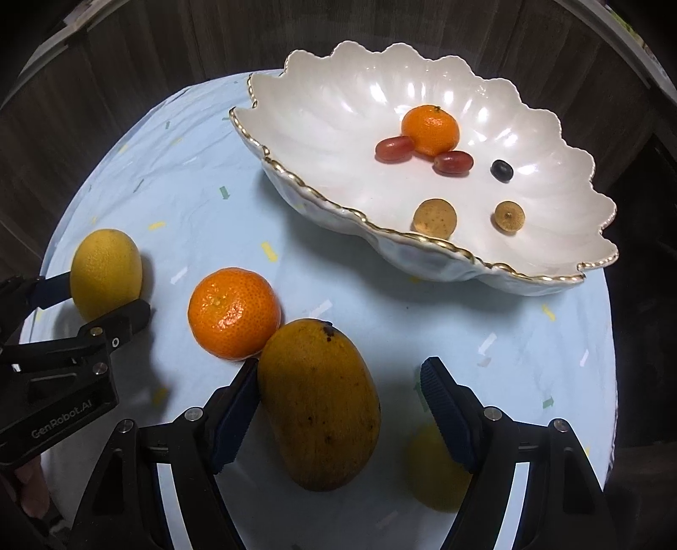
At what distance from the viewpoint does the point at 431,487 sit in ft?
0.26

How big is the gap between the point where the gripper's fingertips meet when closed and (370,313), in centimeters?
3.0

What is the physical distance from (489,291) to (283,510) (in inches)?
6.70

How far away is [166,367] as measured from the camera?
119mm

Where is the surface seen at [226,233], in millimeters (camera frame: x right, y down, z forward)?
(-75, -37, 155)

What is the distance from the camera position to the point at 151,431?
0.200 feet

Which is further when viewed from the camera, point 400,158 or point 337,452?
point 400,158

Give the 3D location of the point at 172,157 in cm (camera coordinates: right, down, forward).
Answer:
(-16.0, -12.6, 18.4)

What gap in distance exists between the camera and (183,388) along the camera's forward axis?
0.12 meters

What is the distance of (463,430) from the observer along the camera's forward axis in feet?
0.22

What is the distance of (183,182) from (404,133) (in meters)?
0.18

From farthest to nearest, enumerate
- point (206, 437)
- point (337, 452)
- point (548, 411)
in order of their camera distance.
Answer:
point (548, 411) → point (337, 452) → point (206, 437)

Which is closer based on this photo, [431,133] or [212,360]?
[212,360]

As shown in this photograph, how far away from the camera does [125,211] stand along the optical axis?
15.8 cm

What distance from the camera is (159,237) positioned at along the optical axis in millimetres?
151

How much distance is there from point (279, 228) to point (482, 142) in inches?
8.28

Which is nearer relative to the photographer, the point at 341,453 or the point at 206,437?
the point at 206,437

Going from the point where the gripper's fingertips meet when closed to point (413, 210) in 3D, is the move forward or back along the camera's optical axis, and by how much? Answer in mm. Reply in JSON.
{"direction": "forward", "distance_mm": 30}

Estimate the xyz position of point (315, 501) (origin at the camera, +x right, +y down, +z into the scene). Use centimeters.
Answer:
(-1.3, 10.4, 9.7)

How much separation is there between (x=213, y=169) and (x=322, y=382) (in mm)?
185

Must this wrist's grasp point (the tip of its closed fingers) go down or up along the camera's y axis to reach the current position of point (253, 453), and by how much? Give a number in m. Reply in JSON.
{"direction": "down", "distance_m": 0.044}

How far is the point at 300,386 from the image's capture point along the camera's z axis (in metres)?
0.09

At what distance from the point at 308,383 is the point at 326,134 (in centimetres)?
18.7

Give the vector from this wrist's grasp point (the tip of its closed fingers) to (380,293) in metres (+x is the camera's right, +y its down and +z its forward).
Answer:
(0.020, -0.035, 0.013)

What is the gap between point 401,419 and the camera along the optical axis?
0.12 meters

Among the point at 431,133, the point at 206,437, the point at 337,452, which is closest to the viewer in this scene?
the point at 206,437

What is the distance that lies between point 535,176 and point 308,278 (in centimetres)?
22.0
